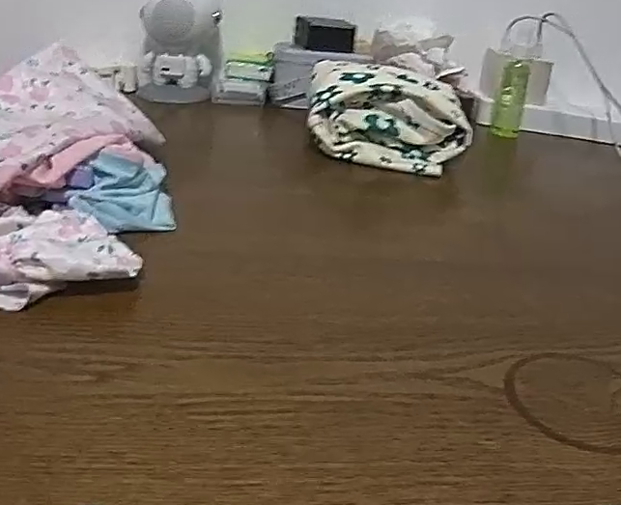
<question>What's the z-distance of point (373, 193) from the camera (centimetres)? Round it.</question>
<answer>54</answer>
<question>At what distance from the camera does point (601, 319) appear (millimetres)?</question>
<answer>385</answer>
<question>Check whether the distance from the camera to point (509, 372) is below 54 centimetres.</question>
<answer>yes</answer>
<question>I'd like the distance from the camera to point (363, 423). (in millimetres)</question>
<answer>282</answer>
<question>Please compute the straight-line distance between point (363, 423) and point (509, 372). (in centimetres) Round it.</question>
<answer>9</answer>
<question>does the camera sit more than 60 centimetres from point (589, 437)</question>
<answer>no</answer>
